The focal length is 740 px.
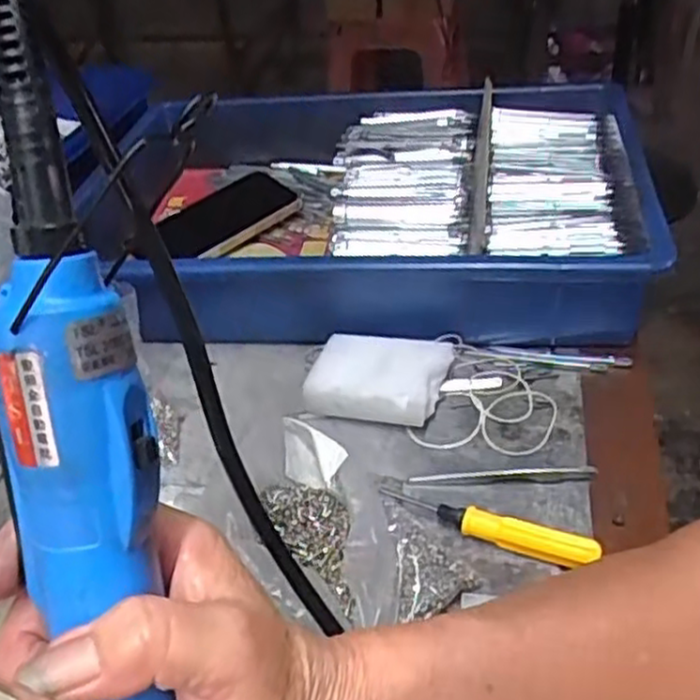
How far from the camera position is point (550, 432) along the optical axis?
1.426 ft

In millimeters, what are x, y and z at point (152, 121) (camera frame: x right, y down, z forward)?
(-171, -197, 642)

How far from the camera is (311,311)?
0.498 metres

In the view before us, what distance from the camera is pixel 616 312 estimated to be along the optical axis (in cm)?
46.8

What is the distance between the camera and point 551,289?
44.6cm

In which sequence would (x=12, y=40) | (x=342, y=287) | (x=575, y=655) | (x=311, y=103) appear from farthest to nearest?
1. (x=311, y=103)
2. (x=342, y=287)
3. (x=575, y=655)
4. (x=12, y=40)

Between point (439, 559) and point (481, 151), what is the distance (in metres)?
0.349

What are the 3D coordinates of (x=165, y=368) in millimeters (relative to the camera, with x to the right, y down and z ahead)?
(-129, 13, 520)

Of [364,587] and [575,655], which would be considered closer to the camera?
[575,655]

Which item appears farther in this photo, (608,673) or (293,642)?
(608,673)

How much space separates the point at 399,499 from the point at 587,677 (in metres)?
0.163

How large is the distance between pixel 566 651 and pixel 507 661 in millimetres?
22

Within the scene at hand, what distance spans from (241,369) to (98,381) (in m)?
0.317

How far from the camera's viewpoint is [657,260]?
1.391 ft

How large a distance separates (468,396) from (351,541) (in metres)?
0.144

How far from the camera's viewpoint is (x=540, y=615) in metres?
0.268

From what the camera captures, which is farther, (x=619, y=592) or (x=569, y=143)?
(x=569, y=143)

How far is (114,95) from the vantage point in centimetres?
72.2

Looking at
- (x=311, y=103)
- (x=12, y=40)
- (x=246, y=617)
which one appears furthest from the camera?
(x=311, y=103)

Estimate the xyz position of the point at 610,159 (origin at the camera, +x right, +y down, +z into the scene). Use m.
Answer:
(0.201, -0.146, 0.573)

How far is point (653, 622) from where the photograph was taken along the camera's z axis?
0.864 ft

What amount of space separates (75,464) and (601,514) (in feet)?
0.950

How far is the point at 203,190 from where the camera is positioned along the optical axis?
0.691 m
